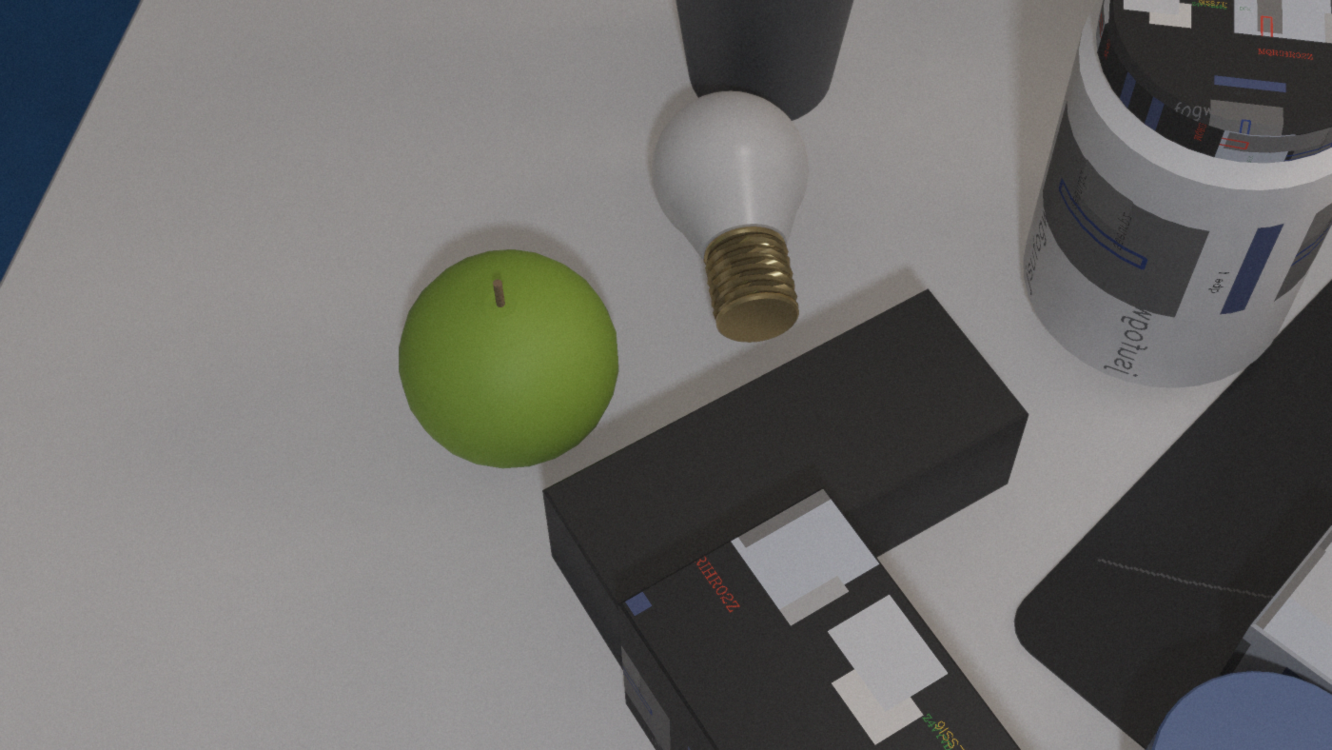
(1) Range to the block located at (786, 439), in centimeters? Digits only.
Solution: 51.9
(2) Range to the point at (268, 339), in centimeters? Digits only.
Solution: 58.8
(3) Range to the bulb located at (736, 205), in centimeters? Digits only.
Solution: 56.4
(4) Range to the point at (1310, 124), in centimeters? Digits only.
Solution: 46.9
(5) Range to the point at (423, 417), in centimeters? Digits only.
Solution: 53.4
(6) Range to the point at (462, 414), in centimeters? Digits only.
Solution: 52.4
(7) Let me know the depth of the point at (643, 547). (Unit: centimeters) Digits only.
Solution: 50.2
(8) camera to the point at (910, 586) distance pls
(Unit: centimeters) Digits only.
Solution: 54.2
